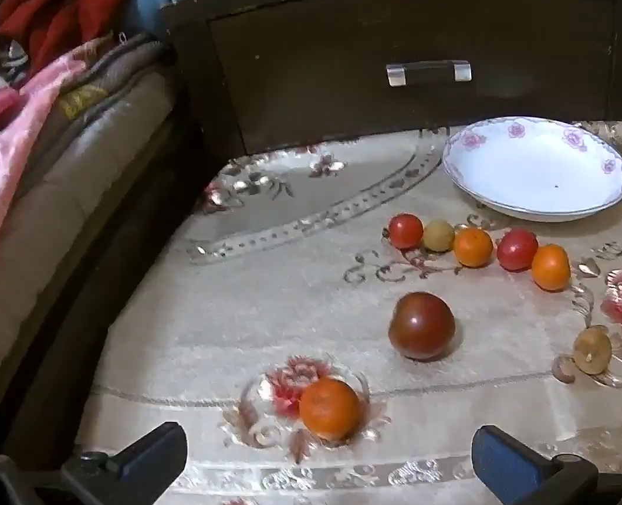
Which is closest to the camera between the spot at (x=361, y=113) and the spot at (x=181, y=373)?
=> Going with the spot at (x=181, y=373).
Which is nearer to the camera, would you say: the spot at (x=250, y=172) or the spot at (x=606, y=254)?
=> Should be the spot at (x=606, y=254).
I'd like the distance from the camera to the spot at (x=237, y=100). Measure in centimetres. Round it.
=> 48 centimeters, roughly.
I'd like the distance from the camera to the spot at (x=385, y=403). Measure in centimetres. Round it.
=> 25 centimeters, roughly.
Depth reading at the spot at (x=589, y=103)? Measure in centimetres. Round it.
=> I'd say 42 centimeters.
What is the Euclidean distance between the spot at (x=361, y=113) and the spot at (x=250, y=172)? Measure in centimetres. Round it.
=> About 14 centimeters, straight-line.
